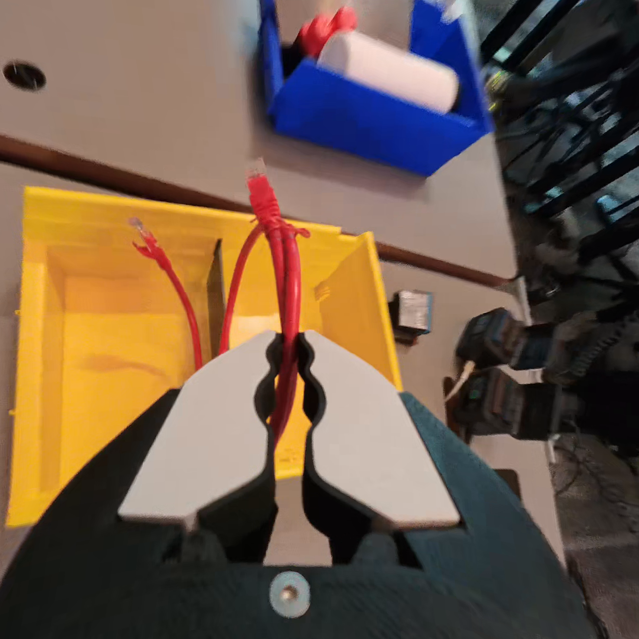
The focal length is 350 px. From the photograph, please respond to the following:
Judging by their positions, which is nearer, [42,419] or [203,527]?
[203,527]

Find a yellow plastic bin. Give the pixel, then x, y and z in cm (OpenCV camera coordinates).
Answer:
[109, 343], at (-19.5, 2.2, 30.5)

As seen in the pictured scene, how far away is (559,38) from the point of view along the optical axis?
7.883 ft

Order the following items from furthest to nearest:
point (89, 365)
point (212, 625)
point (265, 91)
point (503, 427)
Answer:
1. point (265, 91)
2. point (503, 427)
3. point (89, 365)
4. point (212, 625)

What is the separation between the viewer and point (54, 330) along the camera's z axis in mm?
270

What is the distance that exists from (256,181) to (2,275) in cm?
27.4

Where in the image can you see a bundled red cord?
(287, 298)

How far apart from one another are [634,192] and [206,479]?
3.522 meters

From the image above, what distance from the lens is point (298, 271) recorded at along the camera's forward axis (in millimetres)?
143

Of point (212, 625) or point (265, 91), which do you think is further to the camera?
point (265, 91)

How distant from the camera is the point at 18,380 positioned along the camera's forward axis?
8.96 inches

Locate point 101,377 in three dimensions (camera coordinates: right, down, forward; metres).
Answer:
(-0.196, 0.052, 0.292)

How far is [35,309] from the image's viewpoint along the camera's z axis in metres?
0.247

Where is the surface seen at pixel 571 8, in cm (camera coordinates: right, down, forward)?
(146.4, -181.7, 239.4)

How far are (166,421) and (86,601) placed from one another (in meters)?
0.039

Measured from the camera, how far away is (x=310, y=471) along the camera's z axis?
71 millimetres

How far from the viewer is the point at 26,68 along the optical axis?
356 millimetres

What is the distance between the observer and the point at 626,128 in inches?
69.96

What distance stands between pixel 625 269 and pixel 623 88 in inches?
35.62
